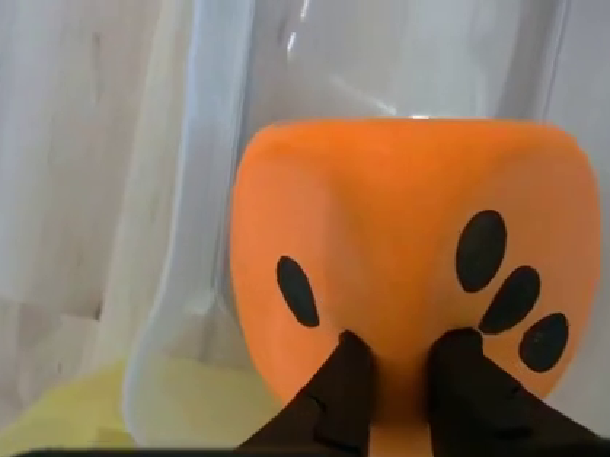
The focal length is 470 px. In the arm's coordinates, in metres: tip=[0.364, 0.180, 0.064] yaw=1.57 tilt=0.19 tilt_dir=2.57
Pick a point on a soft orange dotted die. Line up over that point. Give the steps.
Soft orange dotted die: pixel (417, 248)
Where the gripper would land: (353, 278)
Offset right in the image: about 0.000 m
Offset up in the image: about 0.027 m
Image right, in the arm's axes = (cos(yaw), sin(yaw)) = (cos(1.57), sin(1.57)) = (0.001, 1.000)
Image up, in the arm's axes = (-sin(yaw), cos(yaw)) = (-1.000, 0.001)
Move = offset right * image right + offset up * image up = 0.000 * (0.001, 1.000) + 0.027 * (-1.000, 0.001) = (-0.027, 0.000) m
New position = tip + move = (0.364, 0.180) + (-0.027, 0.000) = (0.337, 0.180) m
Distance to move = sqrt((-0.027)^2 + 0.000^2) = 0.027 m
Lined up before the move (within 0.02 m)? 0.027 >= 0.02, so no
